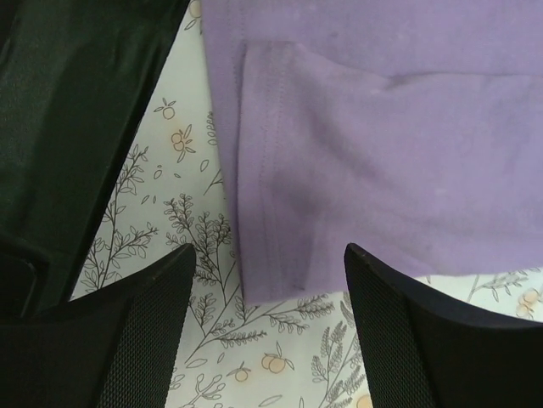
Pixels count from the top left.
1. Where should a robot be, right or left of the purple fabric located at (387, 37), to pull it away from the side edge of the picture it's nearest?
left
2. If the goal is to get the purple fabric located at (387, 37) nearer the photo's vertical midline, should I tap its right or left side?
right
